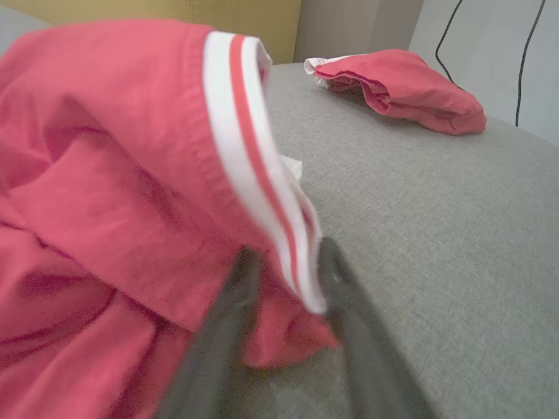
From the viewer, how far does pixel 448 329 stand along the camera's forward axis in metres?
0.146

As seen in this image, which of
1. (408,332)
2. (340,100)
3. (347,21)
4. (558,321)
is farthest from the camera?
(347,21)

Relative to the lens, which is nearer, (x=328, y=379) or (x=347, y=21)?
(x=328, y=379)

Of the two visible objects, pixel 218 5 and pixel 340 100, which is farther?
pixel 218 5

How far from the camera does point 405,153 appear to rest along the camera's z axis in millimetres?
276

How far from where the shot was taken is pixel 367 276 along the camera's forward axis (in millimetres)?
158

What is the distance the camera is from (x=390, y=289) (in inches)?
6.09

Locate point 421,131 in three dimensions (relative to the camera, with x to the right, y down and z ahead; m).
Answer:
(0.154, -0.085, 0.326)

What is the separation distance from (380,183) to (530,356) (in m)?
0.138

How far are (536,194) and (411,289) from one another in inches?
8.26

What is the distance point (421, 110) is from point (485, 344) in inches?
9.25

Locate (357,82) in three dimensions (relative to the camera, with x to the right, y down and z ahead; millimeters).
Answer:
(81, -130, 313)

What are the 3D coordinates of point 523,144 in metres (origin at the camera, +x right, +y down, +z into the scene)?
(0.301, -0.081, 0.360)

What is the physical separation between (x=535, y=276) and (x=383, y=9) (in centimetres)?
60.7

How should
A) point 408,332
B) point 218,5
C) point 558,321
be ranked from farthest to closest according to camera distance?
point 218,5 > point 558,321 > point 408,332

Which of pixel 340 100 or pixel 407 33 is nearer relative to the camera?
pixel 340 100

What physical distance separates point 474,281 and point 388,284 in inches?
2.39

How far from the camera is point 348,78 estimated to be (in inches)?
12.26

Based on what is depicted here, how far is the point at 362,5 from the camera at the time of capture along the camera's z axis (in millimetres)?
582

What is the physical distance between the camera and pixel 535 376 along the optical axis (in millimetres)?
136

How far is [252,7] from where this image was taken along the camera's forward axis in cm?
55.3

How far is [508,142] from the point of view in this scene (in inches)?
13.93

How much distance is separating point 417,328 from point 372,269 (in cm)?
3.6
